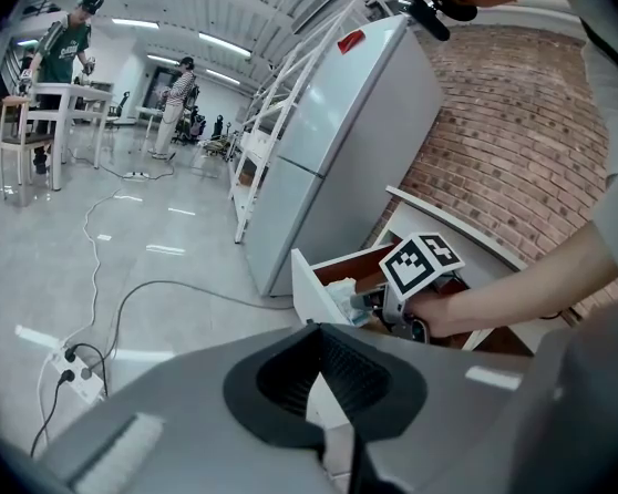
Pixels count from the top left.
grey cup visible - no
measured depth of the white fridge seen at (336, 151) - 55 cm
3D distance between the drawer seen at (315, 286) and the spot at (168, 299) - 73 cm
